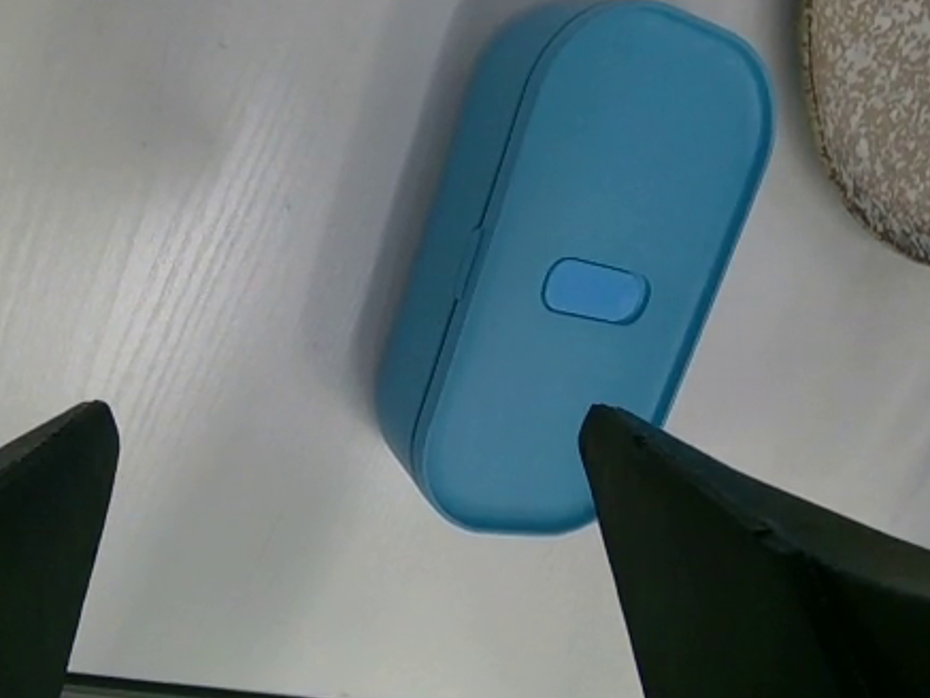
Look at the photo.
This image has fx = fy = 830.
Query: How much length does the blue lid have?
Result: 18.4 centimeters
Query: What's the depth of the blue lid in this frame?
Result: 27.9 centimeters
